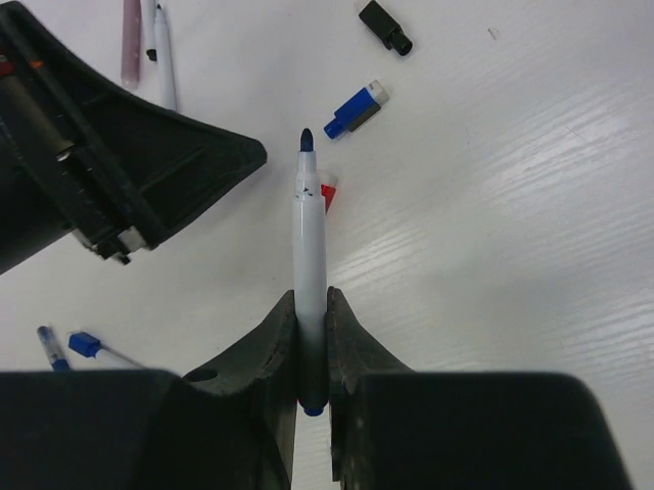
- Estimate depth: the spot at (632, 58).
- The depth at the spot at (632, 58) is 18.2 cm.
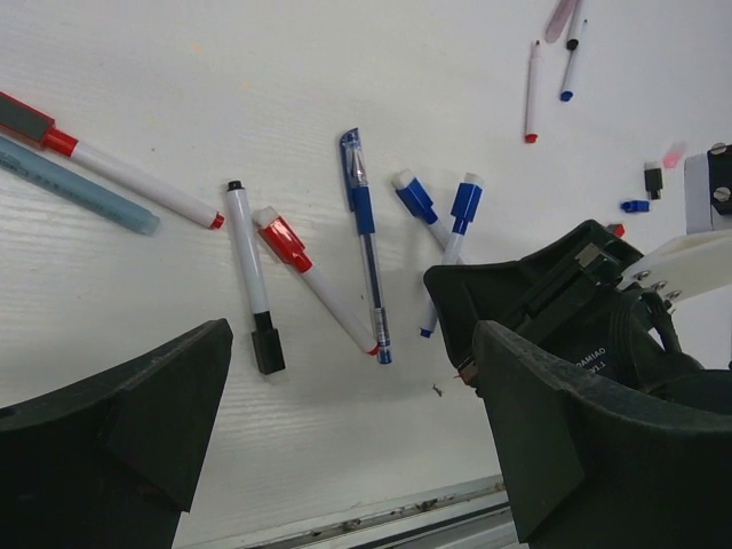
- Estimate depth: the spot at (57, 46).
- The depth at the spot at (57, 46) is 19.7 cm.
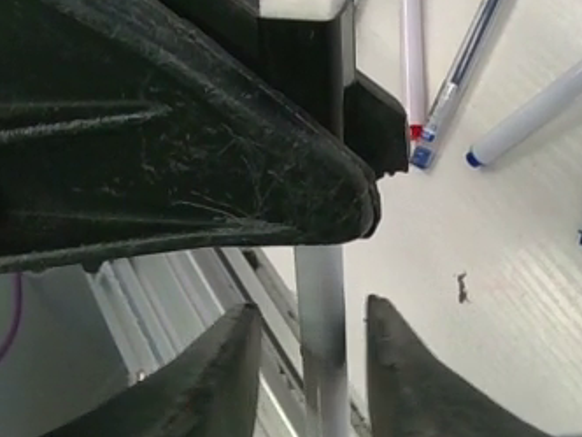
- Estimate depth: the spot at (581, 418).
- The depth at the spot at (581, 418) is 23.1 cm.
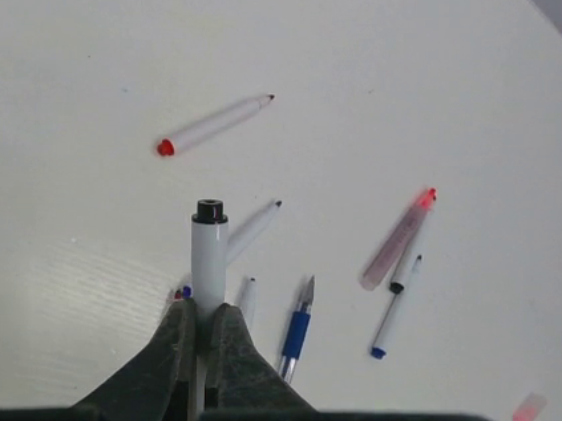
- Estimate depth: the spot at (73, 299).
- The depth at the spot at (73, 299) is 24.4 cm.
